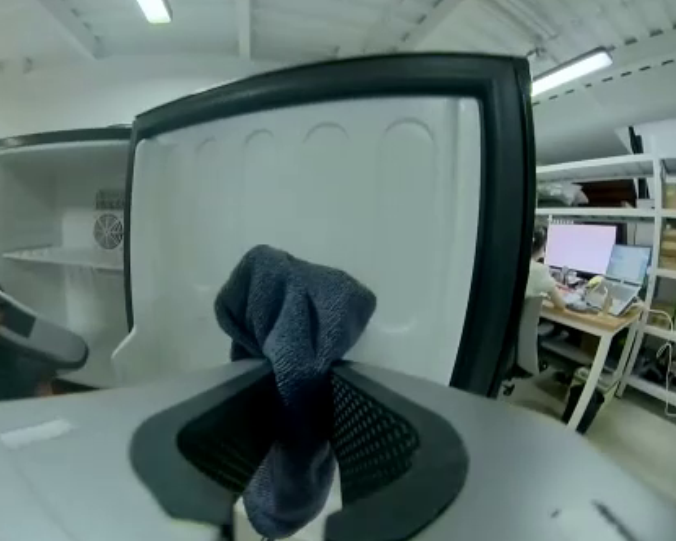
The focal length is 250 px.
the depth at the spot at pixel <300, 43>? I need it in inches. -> Around 72.4in
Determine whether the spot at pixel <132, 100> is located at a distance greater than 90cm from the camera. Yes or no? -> Yes
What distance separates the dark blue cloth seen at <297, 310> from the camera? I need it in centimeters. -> Around 10.3cm
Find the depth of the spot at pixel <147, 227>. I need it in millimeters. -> Around 230mm
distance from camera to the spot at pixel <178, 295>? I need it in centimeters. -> Around 23.7cm
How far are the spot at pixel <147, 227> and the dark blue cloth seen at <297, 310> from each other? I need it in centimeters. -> Around 24.6cm
